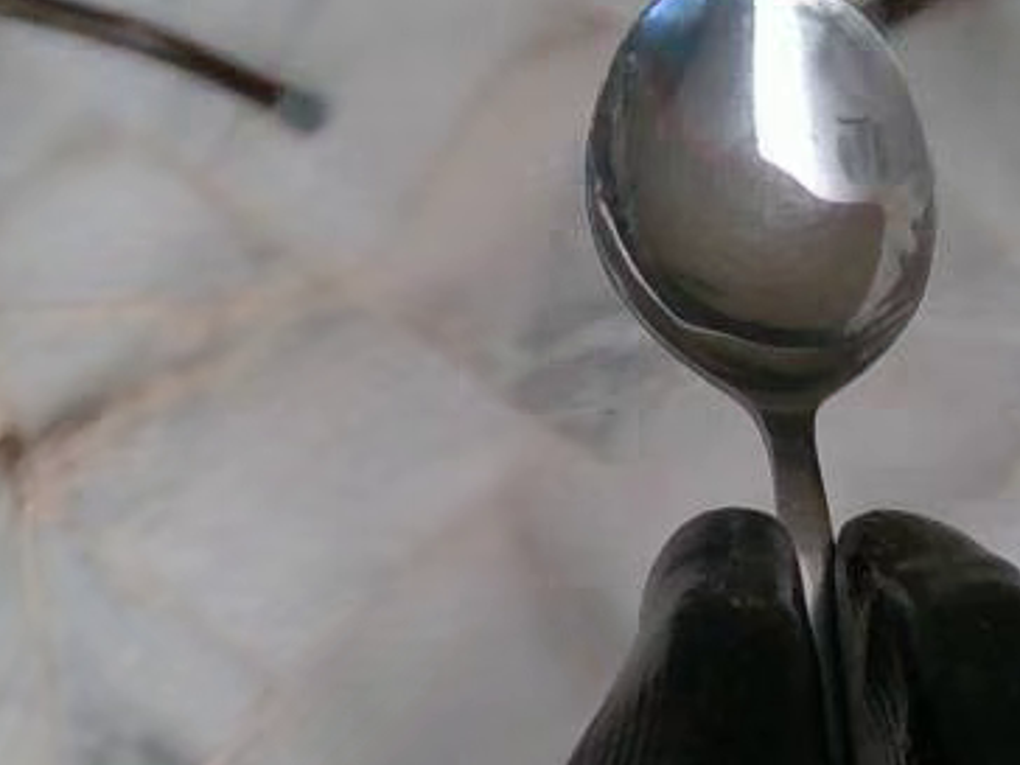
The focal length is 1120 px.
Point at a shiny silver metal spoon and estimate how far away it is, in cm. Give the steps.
Pixel: (760, 166)
Edges: (681, 357), (935, 215)
Size in pixels = √((935 − 681)² + (357 − 215)²) = 291 px
Real size ≈ 3.1 cm
Distance = focal length × real size / size in pixels = 1120 × 3.1 / 291 = 11.9 cm
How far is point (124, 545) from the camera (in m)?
0.750
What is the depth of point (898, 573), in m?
0.077
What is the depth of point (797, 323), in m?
0.113
